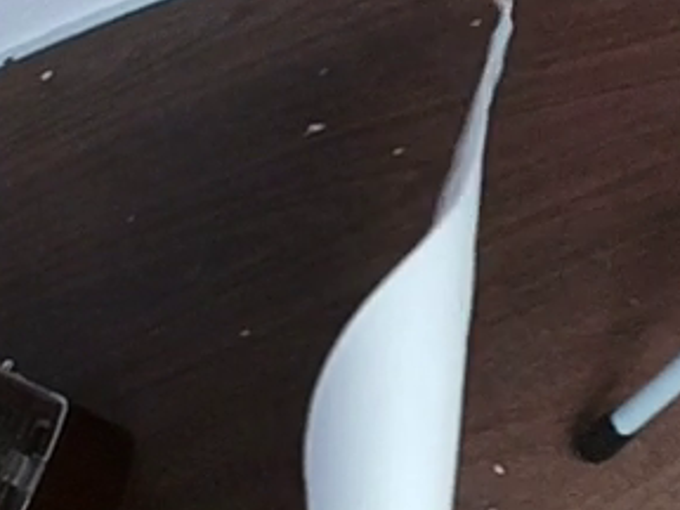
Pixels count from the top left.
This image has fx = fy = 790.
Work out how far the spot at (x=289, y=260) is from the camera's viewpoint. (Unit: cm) I'd estimate 44.9cm.
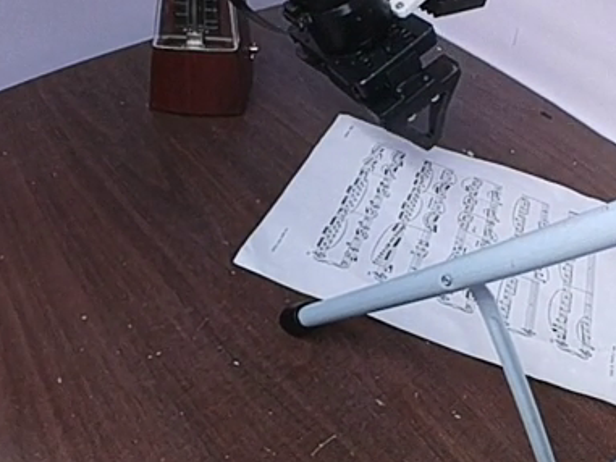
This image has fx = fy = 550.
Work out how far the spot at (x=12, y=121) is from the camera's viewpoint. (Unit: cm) I'd estimate 47.9cm.
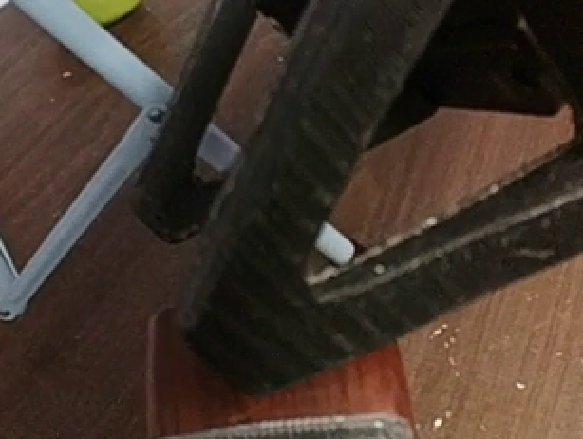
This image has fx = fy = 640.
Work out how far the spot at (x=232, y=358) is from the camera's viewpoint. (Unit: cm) I'd estimate 7.4cm.
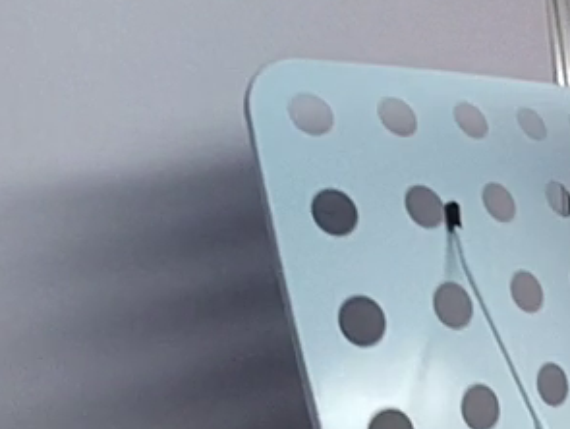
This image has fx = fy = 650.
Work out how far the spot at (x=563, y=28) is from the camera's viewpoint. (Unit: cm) I'd estimate 90.9cm.
